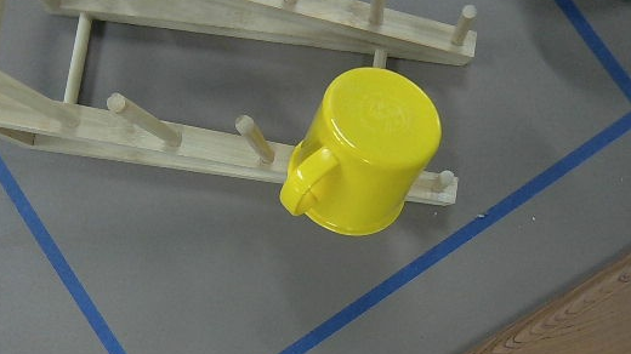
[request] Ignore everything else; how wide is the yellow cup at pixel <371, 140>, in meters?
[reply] 0.06 m
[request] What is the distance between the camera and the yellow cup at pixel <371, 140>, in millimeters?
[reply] 284 mm
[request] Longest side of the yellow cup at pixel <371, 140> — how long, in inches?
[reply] 4 in
